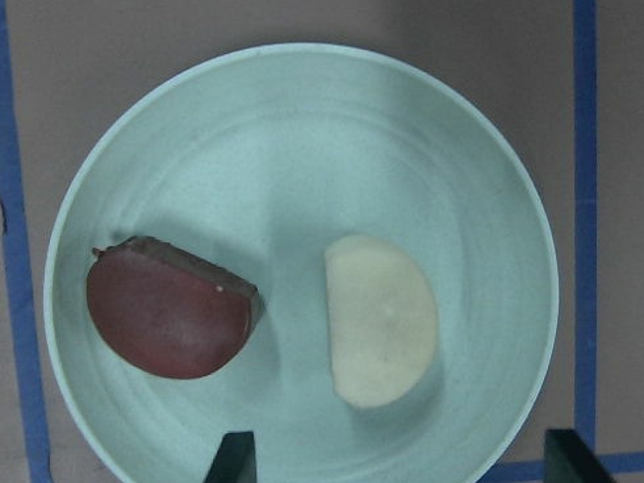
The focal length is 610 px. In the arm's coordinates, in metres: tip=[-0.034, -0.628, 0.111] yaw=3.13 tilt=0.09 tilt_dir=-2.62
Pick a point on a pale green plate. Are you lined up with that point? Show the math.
Pale green plate: at (275, 150)
Going straight down, the gripper lands at: (371, 381)
Gap right in the image ≈ -0.034 m
Gap up in the image ≈ 0.088 m
Image right, in the arm's axes = (cos(yaw), sin(yaw)) = (cos(3.13), sin(3.13)) = (-1.000, 0.012)
Image up, in the arm's axes = (-sin(yaw), cos(yaw)) = (-0.012, -1.000)
Move = gap right × image right + gap up × image up = -0.034 × (-1.000, 0.012) + 0.088 × (-0.012, -1.000) = (0.033, -0.088) m
Goal = tip + move = (-0.034, -0.628) + (0.033, -0.088) = (-0.001, -0.716) m
Length of the move = √(0.033² + (-0.088)²) = 0.094 m
Lined up (within 0.02 m)? 0.094 ≥ 0.02, so no
